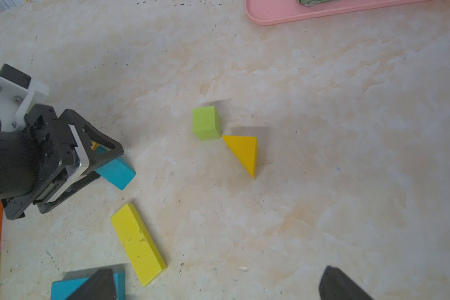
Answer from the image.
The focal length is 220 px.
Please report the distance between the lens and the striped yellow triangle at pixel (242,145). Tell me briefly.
Its depth is about 10 inches.
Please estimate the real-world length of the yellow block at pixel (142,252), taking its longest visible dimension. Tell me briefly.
Looks like 3 inches.
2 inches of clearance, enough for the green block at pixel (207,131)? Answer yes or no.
yes
